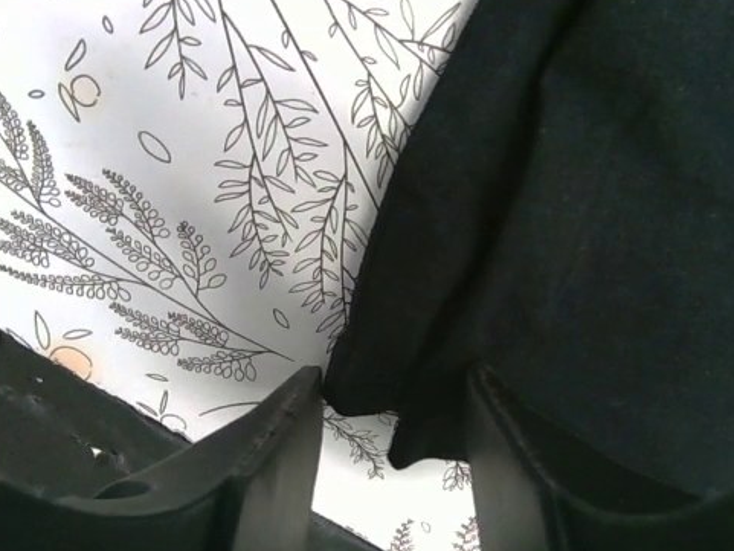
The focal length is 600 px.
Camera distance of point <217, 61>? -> 123 mm
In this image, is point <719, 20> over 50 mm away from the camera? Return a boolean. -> true
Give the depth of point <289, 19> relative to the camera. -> 119 mm
